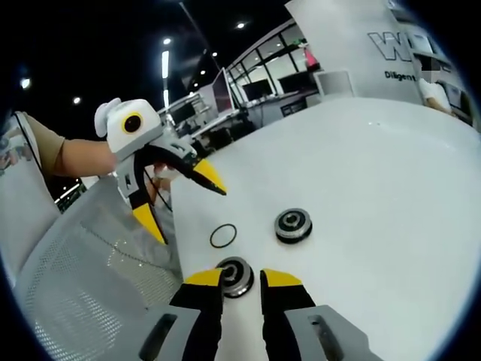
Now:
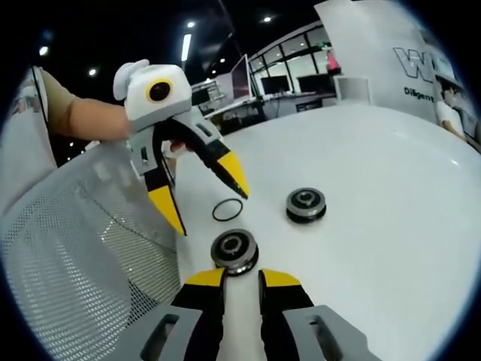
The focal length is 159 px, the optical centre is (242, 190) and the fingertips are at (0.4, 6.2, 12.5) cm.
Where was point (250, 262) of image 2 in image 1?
[246, 285]
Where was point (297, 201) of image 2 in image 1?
[284, 225]
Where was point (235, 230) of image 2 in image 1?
[231, 258]
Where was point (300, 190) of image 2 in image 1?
[286, 212]
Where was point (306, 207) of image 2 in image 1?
[293, 229]
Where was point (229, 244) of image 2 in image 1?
[227, 272]
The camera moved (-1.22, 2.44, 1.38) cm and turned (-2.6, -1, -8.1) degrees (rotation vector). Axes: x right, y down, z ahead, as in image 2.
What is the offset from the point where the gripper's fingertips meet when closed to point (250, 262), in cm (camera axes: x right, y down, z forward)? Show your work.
Match in image 1: (246, 285)
Lens distortion: too large to triangulate
Depth by eye: about 12.1 cm
Right of the camera: about 0.6 cm
Down from the camera: about 5.9 cm
From the fingertips = (right, down, depth) - fingertips = (0.6, 5.9, 12.1) - (0.4, 6.2, 12.5) = (0.2, -0.3, -0.4) cm
Between the fingers? yes
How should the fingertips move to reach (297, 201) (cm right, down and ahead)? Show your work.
Match in image 1: (284, 225)
Lens distortion: small
With the camera's turn undone = (284, 225) rotated by (2.6, 1, 8.1) degrees = (282, 223)
Shift in y = 223 - 201 = 22 px
Pixels from centre = 223 - 190 = 33 px
Depth = (focal length * move down - pixels from centre * move ahead) / shift = (159 * 2.44 - 33 * 1.38) / 22 = (387.96 - 45.54) / 22 = 342.42 / 22 = 15.6 cm
Right of the camera: about 5.6 cm
Down from the camera: about 1.1 cm
From the fingertips = (right, down, depth) - fingertips = (5.6, 1.1, 15.6) - (0.4, 6.2, 12.5) = (5.2, -5.1, 3.1) cm
Between the fingers? no
